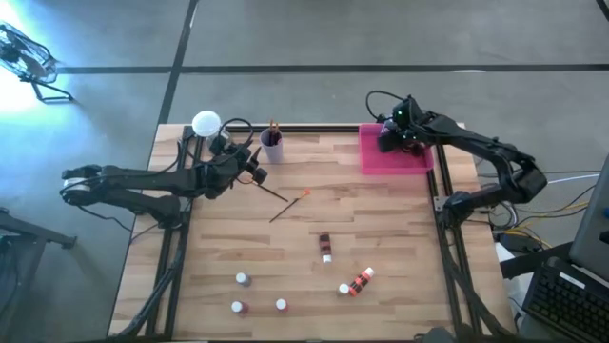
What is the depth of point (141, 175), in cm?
73.2
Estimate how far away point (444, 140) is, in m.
0.786
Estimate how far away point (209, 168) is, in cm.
74.3
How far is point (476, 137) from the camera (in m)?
0.733
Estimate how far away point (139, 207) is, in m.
0.833
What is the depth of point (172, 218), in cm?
91.5
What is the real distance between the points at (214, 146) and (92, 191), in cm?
31.9
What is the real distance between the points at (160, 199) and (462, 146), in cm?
84.7
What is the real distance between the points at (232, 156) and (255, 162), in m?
0.080
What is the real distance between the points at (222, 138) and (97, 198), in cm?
33.8
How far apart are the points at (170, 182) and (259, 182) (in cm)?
24.1
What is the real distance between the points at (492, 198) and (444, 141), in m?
0.187
